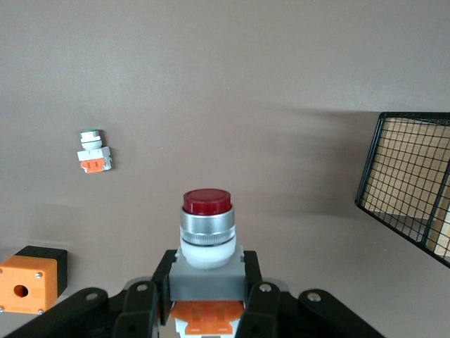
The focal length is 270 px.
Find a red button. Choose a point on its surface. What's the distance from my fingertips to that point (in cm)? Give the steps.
Where the fingertips would meet: at (210, 275), depth ≈ 16.4 cm
Red button: at (202, 202), depth ≈ 12.6 cm
Ahead = object depth - fingertip depth = 12.6 - 16.4 = -3.8 cm
Right of the fingertips ≈ -0.1 cm
Down from the fingertips ≈ -4.8 cm
Total distance = √(ahead² + right² + down²) = √((-3.8)² + (-0.1)² + (-4.8)²) = 6.1 cm
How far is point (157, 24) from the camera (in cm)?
39.0
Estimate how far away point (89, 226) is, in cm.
45.7
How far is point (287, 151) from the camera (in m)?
0.437
